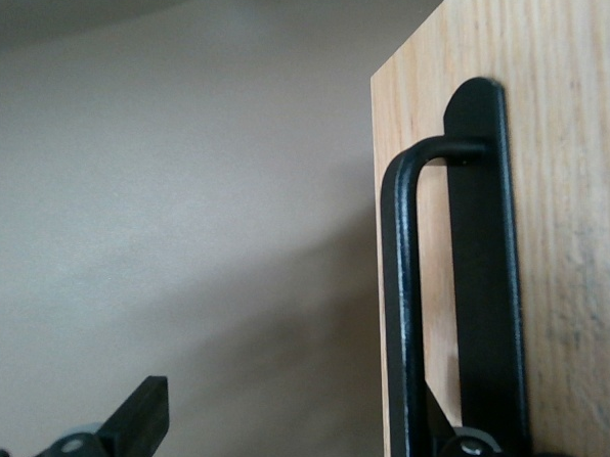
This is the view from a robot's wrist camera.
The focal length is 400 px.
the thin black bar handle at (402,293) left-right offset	37 millimeters to the right.
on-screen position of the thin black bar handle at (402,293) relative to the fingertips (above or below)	Above.
